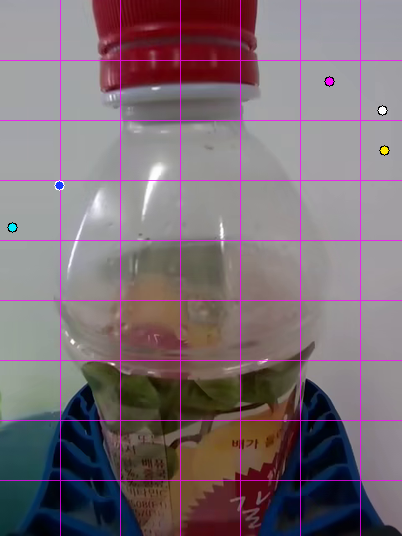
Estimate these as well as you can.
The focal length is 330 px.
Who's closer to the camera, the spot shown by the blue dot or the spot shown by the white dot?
spot shown by the white dot
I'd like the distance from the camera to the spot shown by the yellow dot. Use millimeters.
259
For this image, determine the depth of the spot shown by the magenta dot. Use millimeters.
266
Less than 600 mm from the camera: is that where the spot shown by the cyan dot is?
Yep.
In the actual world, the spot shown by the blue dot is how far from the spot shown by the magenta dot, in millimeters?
252
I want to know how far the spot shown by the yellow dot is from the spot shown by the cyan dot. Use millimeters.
332
